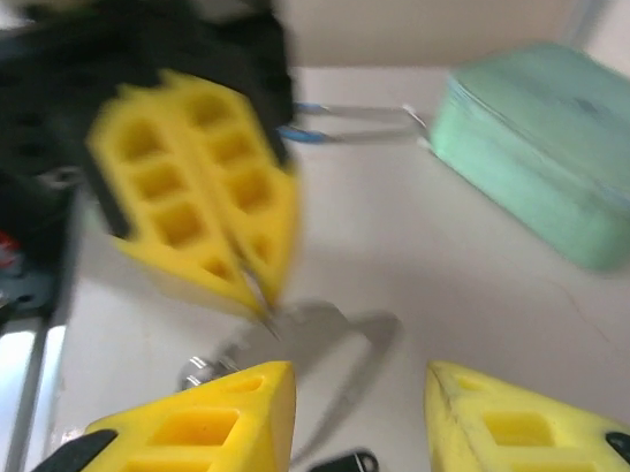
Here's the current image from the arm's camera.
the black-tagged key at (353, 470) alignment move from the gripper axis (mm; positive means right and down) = [-4, 194]
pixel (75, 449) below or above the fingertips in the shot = below
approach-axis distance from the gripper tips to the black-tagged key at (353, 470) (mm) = 113
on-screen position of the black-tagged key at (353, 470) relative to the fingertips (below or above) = below
